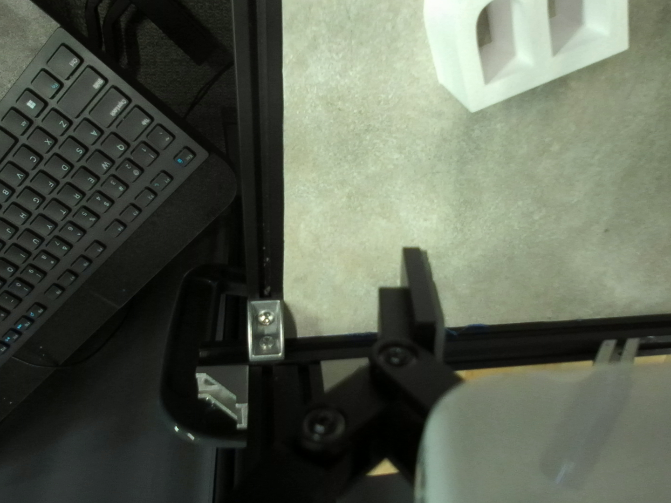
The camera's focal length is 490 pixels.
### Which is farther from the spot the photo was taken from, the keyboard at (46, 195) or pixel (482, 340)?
The keyboard at (46, 195).

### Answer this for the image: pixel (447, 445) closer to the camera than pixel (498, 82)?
Yes.

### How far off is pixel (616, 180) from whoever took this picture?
26.7 centimeters.

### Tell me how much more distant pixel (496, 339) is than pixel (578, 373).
22.9 centimeters.

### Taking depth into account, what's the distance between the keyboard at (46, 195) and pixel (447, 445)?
41.3 centimeters.

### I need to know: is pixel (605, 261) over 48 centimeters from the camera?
No.

